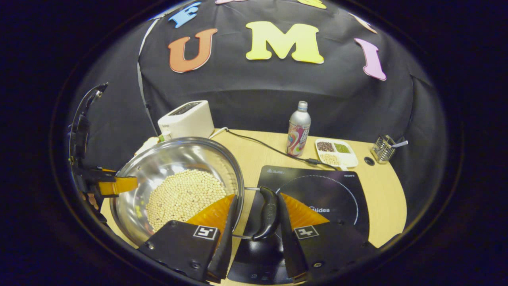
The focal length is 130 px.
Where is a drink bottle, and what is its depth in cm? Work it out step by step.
Pixel: (298, 129)
Edges: (288, 127), (309, 129)
Size in pixels = √((309 − 288)² + (129 − 127)²) = 21 px
True size ≈ 6.4 cm
Distance from the camera = focal length × true size ÷ size in pixels = 130 × 6.4 ÷ 21 = 39.6 cm
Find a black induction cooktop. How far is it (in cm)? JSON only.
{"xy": [329, 190], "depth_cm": 24.7}
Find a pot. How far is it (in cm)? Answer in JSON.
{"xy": [174, 159], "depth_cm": 23.9}
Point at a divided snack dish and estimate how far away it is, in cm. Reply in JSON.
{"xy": [336, 153], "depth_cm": 40.3}
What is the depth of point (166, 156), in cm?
23.3
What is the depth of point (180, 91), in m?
0.58
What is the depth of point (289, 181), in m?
0.28
